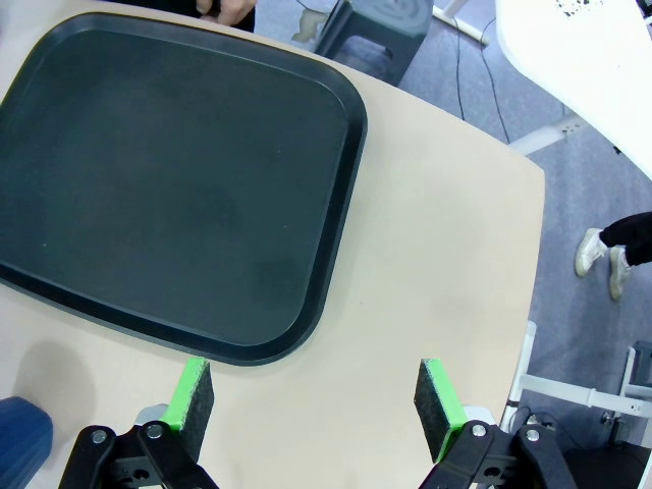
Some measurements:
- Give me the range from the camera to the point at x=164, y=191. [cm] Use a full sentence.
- From the lens, the point at x=164, y=191 is about 27.1 cm away.
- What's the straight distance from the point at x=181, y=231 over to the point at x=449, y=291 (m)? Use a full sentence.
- Measured in 3D, the distance from the point at x=181, y=231 to the point at x=449, y=291 is 0.241 m.
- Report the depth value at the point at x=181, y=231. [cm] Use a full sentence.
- Looking through the camera, the point at x=181, y=231 is about 27.2 cm away.
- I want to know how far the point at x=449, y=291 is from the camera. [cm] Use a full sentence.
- The point at x=449, y=291 has a depth from the camera of 33.0 cm.
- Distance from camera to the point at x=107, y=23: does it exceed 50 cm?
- No
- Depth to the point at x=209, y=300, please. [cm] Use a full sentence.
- The point at x=209, y=300 lies at roughly 27.2 cm from the camera.
